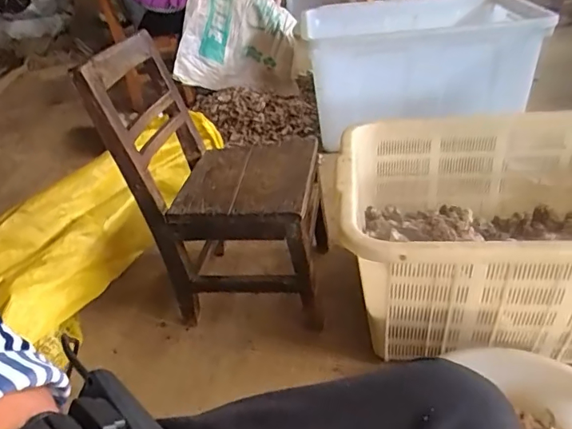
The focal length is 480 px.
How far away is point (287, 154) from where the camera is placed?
0.91 meters

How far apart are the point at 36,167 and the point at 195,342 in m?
1.17

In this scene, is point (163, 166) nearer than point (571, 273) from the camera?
No

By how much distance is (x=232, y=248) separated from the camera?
1.13m

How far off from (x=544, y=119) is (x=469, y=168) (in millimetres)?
162

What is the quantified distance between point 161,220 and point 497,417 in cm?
63.5

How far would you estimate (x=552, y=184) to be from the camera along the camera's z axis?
3.485 feet

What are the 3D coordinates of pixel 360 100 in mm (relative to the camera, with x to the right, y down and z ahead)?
(218, -334, 1413)

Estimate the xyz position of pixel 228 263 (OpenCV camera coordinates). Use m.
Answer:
(-0.135, 0.115, 1.139)

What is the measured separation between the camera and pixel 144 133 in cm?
130.1

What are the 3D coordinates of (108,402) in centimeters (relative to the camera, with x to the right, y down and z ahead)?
(-10.0, 10.6, 27.2)

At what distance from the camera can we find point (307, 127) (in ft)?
5.31

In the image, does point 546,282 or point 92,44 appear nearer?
point 546,282

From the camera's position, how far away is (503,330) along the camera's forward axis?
734 mm

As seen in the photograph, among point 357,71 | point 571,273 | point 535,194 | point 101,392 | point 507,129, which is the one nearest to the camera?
point 101,392

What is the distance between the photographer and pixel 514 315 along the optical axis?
71.0cm

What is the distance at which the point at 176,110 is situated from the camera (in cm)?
93.7

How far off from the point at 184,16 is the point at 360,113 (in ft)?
2.38

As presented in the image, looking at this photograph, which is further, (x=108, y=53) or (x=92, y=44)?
(x=92, y=44)

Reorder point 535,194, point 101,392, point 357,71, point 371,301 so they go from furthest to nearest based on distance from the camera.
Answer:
point 357,71 > point 535,194 > point 371,301 > point 101,392

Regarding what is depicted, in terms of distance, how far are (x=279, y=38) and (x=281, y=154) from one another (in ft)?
3.03

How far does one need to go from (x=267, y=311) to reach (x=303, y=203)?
10.62 inches

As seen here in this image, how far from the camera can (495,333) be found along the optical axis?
2.427 feet
